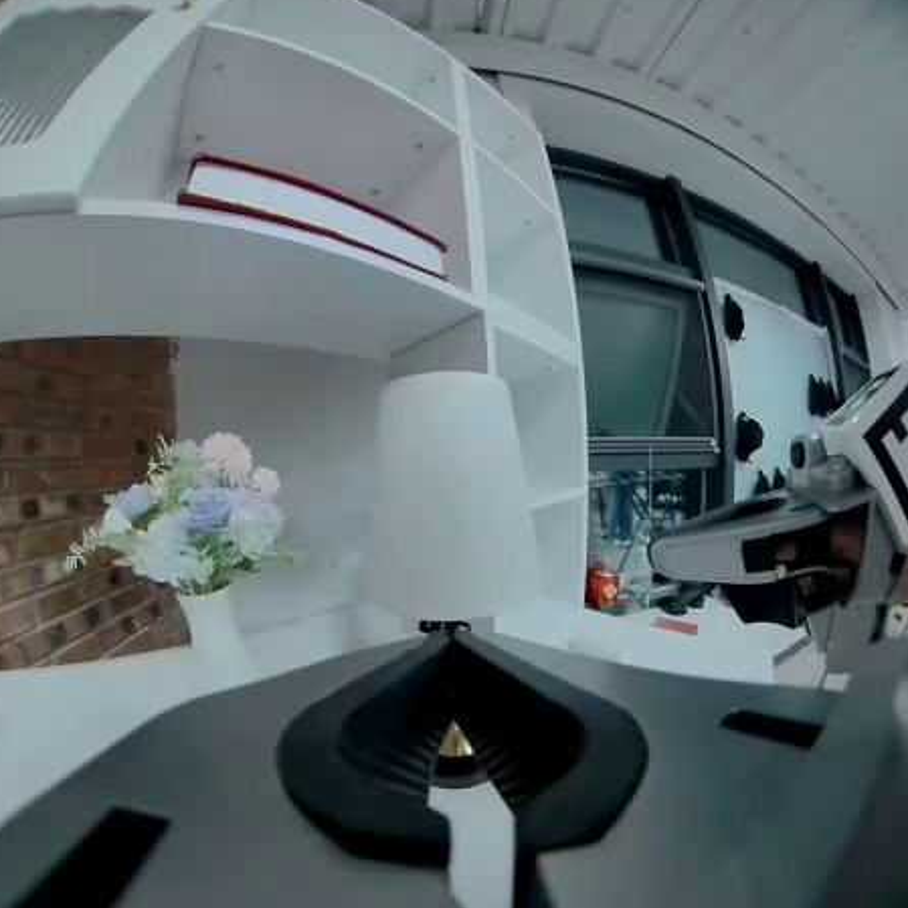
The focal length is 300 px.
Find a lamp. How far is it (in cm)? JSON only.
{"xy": [449, 502], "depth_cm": 19.9}
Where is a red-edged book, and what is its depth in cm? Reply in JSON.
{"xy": [320, 207], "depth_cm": 20.5}
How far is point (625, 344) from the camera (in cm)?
121.3
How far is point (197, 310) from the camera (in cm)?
26.1
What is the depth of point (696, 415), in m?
1.225
